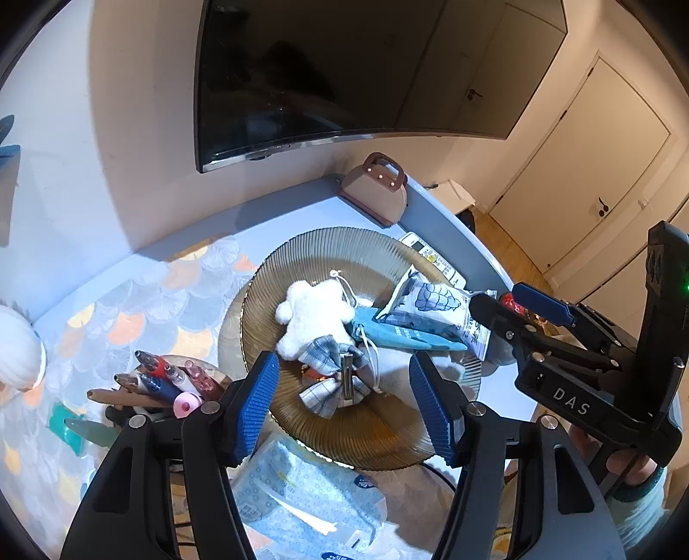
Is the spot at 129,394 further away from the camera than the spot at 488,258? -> No.
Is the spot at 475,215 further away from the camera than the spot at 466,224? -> Yes.
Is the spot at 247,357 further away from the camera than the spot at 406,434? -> No.
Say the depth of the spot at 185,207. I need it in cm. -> Roughly 31.1 centimetres.
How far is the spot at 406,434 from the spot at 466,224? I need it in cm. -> Roughly 131.6 centimetres.
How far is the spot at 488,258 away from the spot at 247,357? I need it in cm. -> Roughly 36.9 centimetres.
